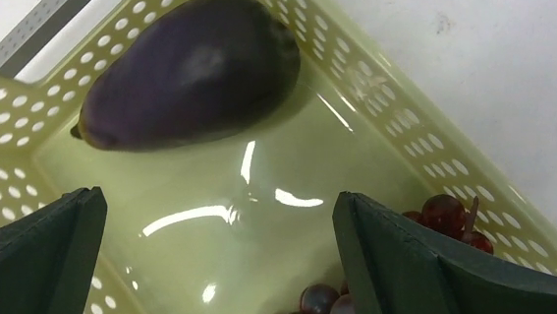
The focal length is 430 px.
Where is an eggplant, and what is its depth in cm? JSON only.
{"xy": [204, 74], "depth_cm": 20.7}
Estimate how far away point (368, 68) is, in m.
0.192
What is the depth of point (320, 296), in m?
0.221
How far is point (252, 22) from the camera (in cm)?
20.6
